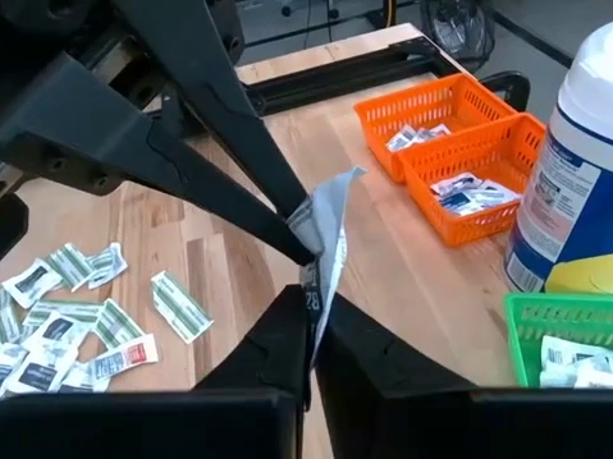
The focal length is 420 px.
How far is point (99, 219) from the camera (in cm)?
54.8
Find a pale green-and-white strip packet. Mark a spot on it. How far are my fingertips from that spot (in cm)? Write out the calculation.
Where the fingertips would meet: pixel (312, 298), depth ~ 10.9 cm
Pale green-and-white strip packet: pixel (175, 304), depth ~ 42.9 cm
Forward = object depth - fingertip depth = 42.9 - 10.9 = 32.0 cm
Right of the fingertips ~ -11.0 cm
Down from the fingertips ~ 6.1 cm
Distance = sqrt(forward**2 + right**2 + down**2) = sqrt(32.0**2 + (-11.0)**2 + 6.1**2) = 34.4 cm
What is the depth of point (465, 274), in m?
0.394
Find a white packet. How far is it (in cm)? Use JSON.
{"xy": [32, 284], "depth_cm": 48.2}
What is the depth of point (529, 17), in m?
2.384
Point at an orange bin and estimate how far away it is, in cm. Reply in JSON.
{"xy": [451, 101], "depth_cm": 53.9}
